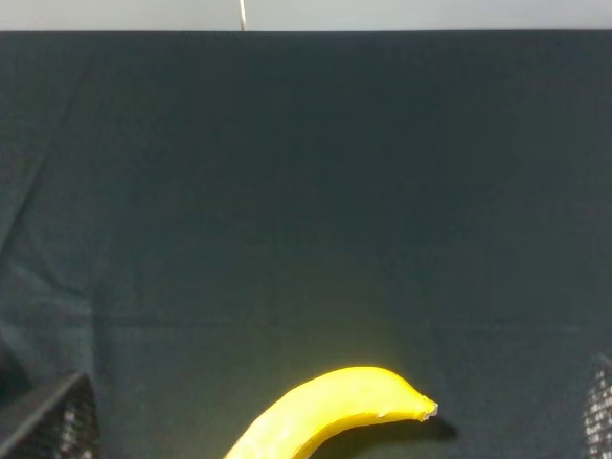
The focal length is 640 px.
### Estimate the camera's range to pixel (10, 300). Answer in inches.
The depth is 17.7 in.

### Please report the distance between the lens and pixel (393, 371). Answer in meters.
0.424 m or so.

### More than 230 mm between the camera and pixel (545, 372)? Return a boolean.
True

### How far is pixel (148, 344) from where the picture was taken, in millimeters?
Close to 432 mm.

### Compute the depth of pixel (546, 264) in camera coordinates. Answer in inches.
It's 19.3 in away.

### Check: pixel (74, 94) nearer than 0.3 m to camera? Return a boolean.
False

